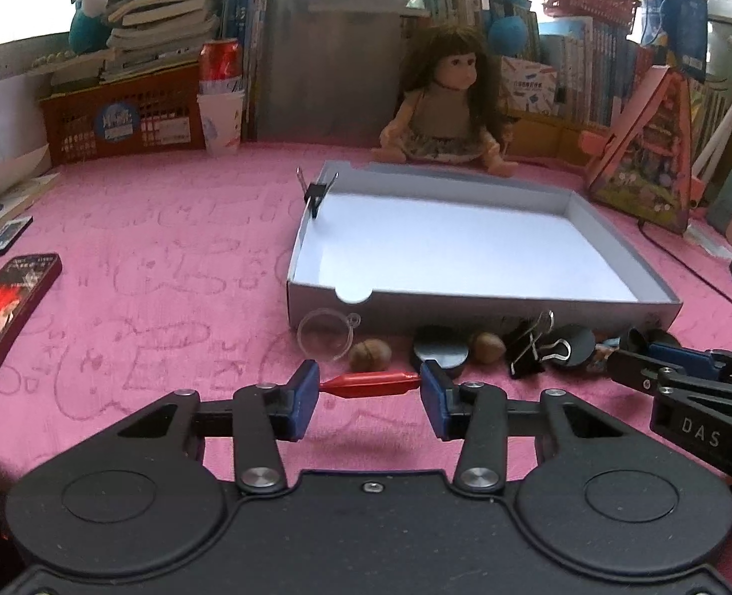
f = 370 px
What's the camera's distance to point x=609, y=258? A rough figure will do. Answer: approx. 0.32 meters
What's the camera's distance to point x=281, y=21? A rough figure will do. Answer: approx. 0.48 meters
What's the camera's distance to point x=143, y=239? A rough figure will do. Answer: approx. 0.30 meters
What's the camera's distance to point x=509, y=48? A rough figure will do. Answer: approx. 0.52 meters
